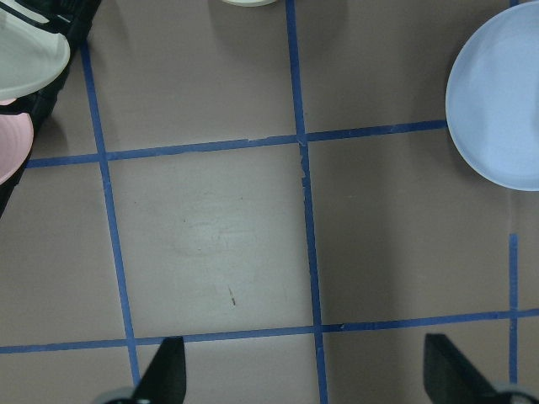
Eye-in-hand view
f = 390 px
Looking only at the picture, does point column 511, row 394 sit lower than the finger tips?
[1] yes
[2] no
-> [1] yes
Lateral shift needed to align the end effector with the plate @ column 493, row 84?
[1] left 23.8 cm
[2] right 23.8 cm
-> [2] right 23.8 cm
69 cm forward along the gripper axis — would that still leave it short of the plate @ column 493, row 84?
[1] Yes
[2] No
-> [2] No
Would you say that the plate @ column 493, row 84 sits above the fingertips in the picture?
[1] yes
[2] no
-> [1] yes
